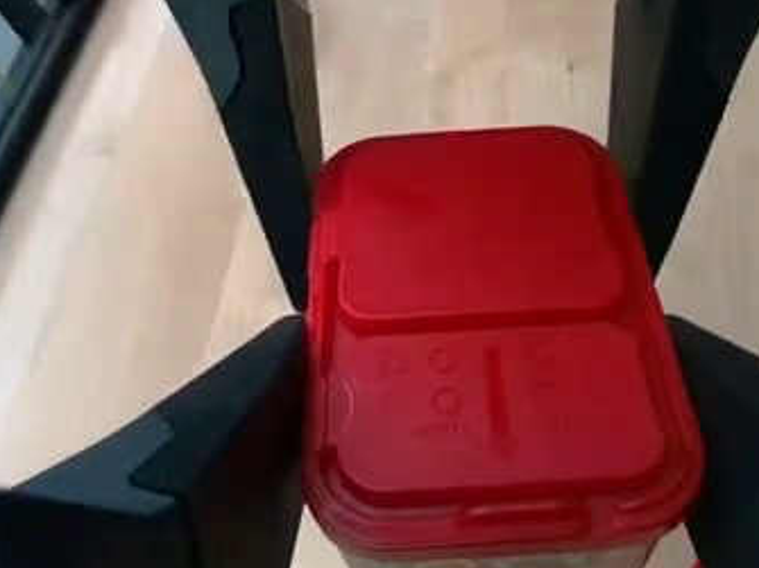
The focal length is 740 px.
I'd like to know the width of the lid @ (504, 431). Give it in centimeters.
4.4 cm

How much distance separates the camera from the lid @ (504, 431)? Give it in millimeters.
82 mm

